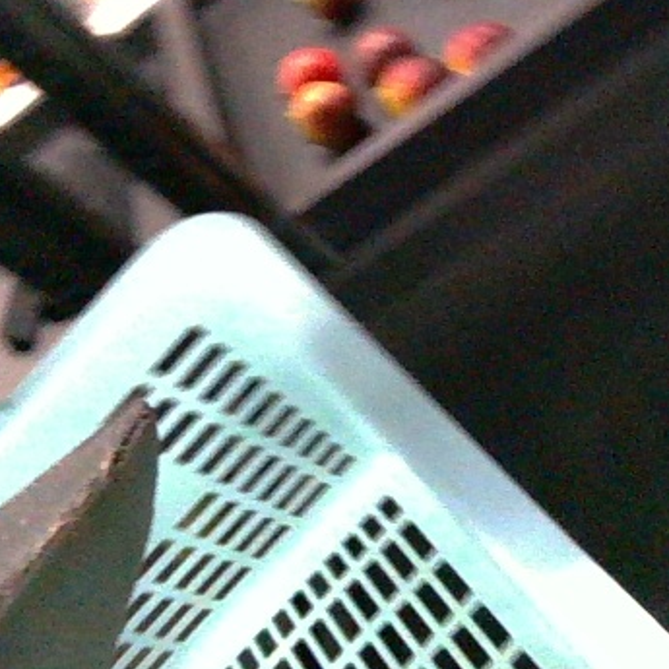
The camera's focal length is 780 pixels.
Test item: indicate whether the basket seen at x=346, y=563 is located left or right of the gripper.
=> left
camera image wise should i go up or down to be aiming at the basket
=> down
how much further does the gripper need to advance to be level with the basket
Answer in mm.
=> approximately 203mm
